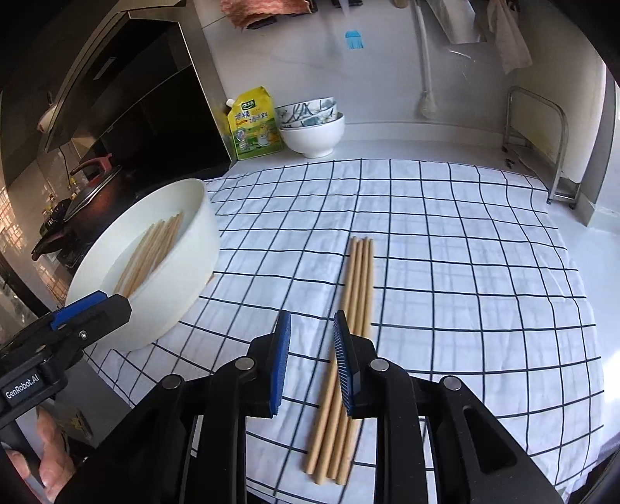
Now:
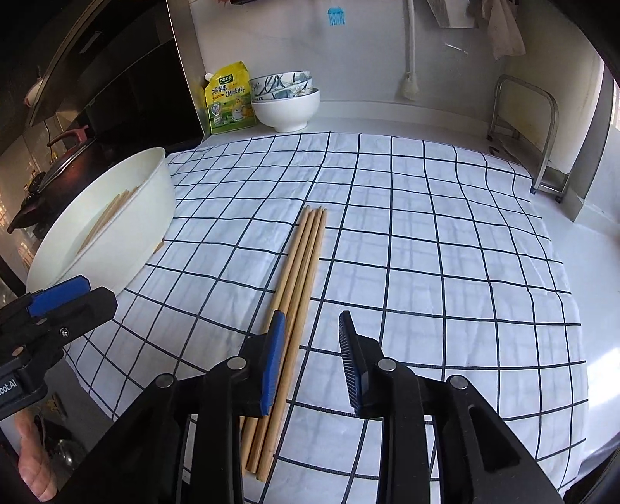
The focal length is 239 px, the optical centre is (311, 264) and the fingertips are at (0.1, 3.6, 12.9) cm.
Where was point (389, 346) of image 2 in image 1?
[439, 359]
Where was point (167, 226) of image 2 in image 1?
[216, 258]
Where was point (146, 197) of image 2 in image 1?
[198, 230]
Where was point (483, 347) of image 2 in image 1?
[514, 353]
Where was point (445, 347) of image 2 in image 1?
[483, 356]
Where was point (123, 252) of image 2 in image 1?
[178, 287]
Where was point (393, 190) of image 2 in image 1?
[427, 215]
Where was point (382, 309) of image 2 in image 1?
[431, 328]
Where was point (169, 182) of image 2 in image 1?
[212, 214]
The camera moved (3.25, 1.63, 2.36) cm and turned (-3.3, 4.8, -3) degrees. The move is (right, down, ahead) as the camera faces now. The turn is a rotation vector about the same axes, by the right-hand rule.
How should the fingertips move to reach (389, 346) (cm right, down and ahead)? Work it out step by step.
In image 1: (439, 359)
Lens distortion: too large to triangulate
Estimated depth ≈ 14.9 cm
Right of the camera ≈ 5.3 cm
Down from the camera ≈ 5.5 cm
From the fingertips = (right, down, depth) - fingertips = (5.3, 5.5, 14.9) - (0.1, 3.6, 12.9) = (5.2, 1.9, 2.0) cm
Between the fingers? no
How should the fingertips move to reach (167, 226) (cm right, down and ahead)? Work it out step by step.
In image 1: (216, 258)
Lens distortion: too large to triangulate
Estimated depth ≈ 24.9 cm
Right of the camera ≈ -17.4 cm
Down from the camera ≈ -4.6 cm
From the fingertips = (right, down, depth) - fingertips = (-17.4, -4.6, 24.9) - (0.1, 3.6, 12.9) = (-17.5, -8.2, 12.0) cm
Between the fingers? no
